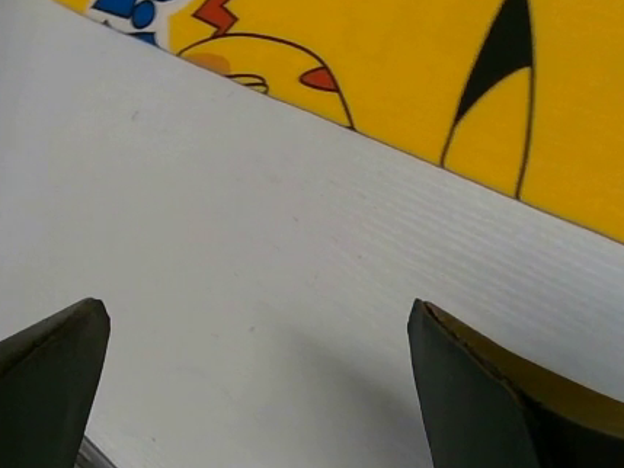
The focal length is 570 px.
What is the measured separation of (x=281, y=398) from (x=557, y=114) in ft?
0.594

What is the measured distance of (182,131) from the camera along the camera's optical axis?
1.032 ft

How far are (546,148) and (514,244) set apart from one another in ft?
0.128

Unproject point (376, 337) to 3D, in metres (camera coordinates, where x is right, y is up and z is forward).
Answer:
(0.029, -0.048, 0.262)

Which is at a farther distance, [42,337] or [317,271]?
[317,271]

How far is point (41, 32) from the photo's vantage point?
37.3 centimetres

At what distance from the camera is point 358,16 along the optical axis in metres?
0.262

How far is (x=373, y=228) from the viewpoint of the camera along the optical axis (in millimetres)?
261

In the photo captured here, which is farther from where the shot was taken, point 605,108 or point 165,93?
point 165,93

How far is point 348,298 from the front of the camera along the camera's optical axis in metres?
0.268

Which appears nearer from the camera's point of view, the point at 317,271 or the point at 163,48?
the point at 317,271

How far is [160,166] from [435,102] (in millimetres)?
160

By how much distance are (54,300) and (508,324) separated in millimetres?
289

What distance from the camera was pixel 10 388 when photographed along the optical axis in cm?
9.4

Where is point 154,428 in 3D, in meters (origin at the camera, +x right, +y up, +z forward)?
(-0.093, -0.116, 0.330)

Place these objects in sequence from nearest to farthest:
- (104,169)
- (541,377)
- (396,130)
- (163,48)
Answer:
1. (541,377)
2. (396,130)
3. (163,48)
4. (104,169)

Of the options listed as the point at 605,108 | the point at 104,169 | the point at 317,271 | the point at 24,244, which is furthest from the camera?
the point at 24,244

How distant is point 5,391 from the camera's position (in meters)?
0.092

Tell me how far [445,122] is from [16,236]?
30.7 centimetres

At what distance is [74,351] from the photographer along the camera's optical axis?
0.406 ft

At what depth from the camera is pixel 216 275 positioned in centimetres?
30.6

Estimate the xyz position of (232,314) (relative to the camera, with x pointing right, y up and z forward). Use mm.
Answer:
(-43, -43, 301)

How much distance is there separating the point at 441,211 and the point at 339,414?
4.25 inches
